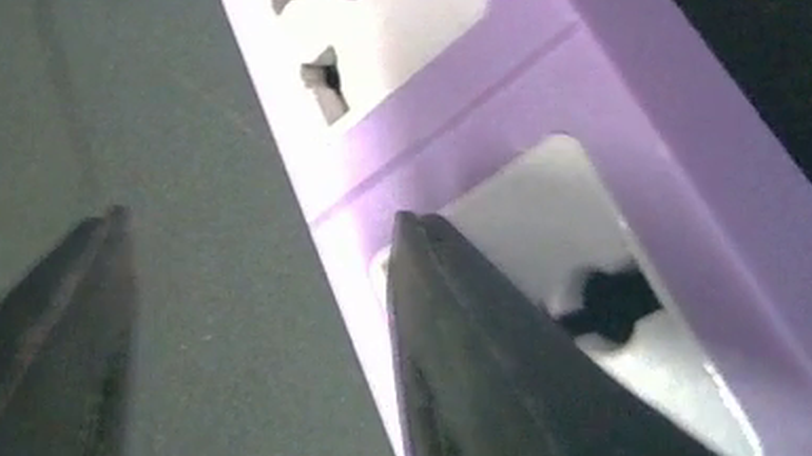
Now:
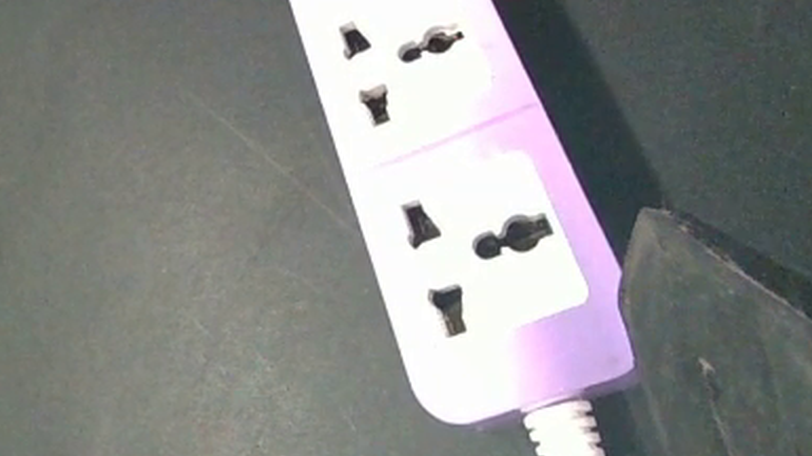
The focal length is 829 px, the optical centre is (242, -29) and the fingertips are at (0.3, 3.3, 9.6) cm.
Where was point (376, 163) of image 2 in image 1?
[336, 201]
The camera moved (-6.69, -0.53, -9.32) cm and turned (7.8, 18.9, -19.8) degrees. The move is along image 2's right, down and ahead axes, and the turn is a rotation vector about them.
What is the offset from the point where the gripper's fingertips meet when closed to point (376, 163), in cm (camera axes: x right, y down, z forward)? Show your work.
In image 1: (336, 201)
Lens distortion: small
Corrected for the turn = (336, 201) rotated by (-7.8, -18.9, 19.8) degrees = (-51, 308)
Parallax in x = -51 − 376 = -427 px
Pixels from centre = -51 − 242 = -293 px
Depth = (focal length × move right − pixels from centre × move ahead) ÷ parallax = (829 × (-6.69) − (-293) × (-9.32)) ÷ (-427) = (-5546.01 − 2730.76) ÷ (-427) = -8276.77 ÷ (-427) = 19.4 cm
Right of the camera = (x − centre x) × depth ÷ focal length = (376 − 242) × 19.4 ÷ 829 = 3.1 cm
Down from the camera = (y − centre y) × depth ÷ focal length = (163 − (-29)) × 19.4 ÷ 829 = 4.5 cm
Offset = (right, down, depth) − fingertips = (3.1, 4.5, 19.4) − (0.3, 3.3, 9.6) = (2.8, 1.2, 9.8) cm
Would the fingertips close on that exact spot? no
